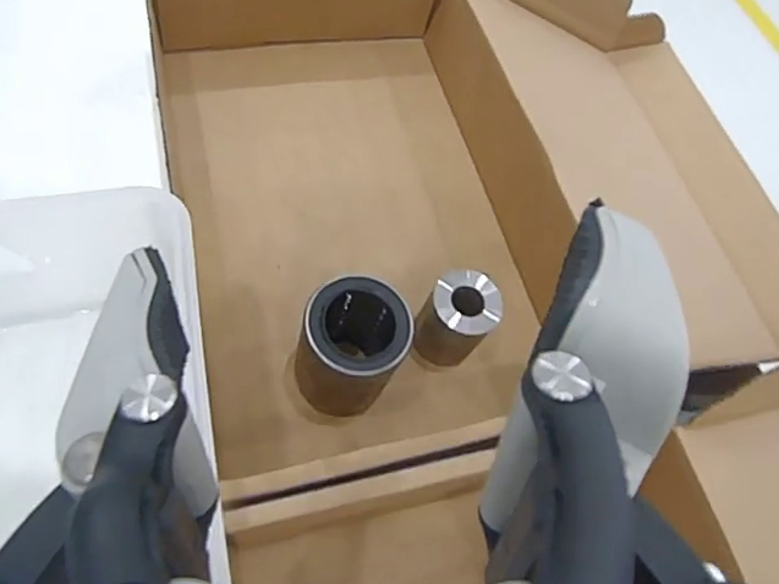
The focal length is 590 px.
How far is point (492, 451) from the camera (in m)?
0.258
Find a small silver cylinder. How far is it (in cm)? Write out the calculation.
Pixel: (460, 309)
Endpoints: (435, 364), (483, 273)
Span in the image = √((483 − 435)² + (364 − 273)²) = 103 px
Real span ≈ 5.9 cm
Distance = focal length × real span ÷ span in the image = 590 × 5.9 ÷ 103 = 33.8 cm
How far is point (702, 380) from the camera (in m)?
0.278
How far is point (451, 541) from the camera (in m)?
0.297
